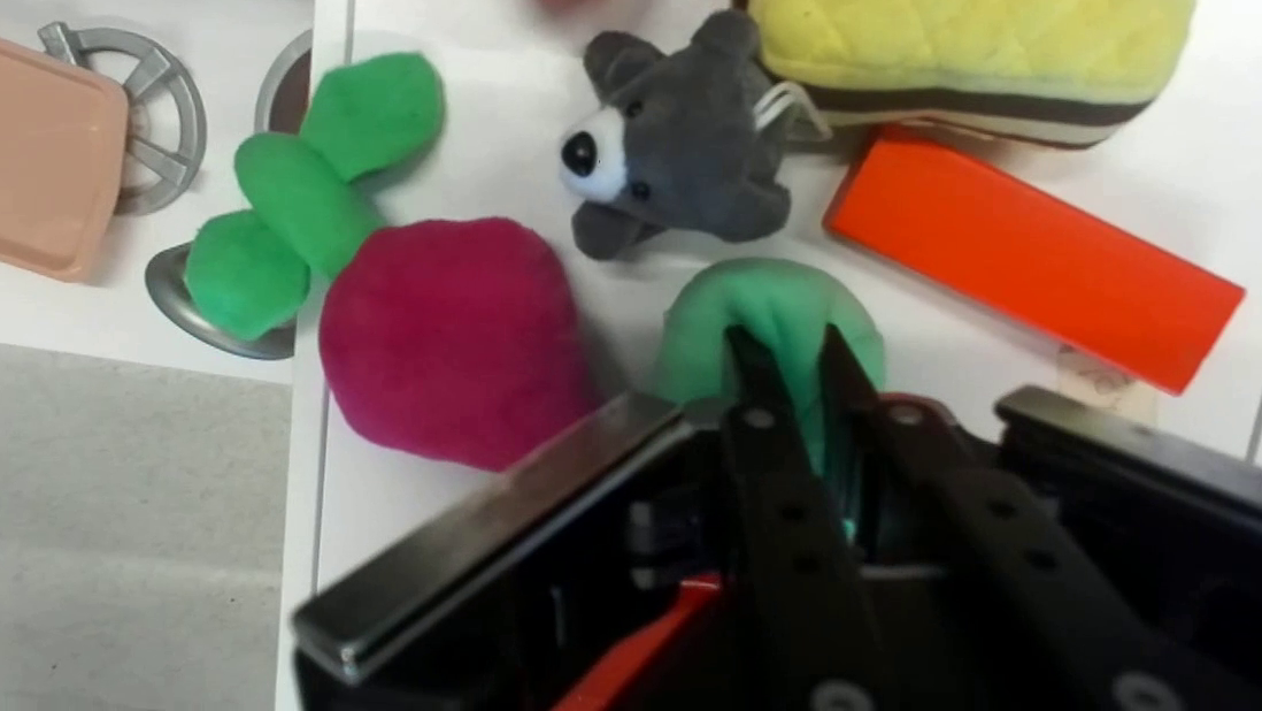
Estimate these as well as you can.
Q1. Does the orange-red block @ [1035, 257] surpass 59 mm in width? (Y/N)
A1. N.

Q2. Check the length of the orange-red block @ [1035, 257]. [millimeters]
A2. Probably 92 mm.

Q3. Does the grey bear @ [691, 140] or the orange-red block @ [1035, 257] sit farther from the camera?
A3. The orange-red block sits farther back.

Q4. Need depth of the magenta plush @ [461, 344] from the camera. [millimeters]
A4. Close to 183 mm.

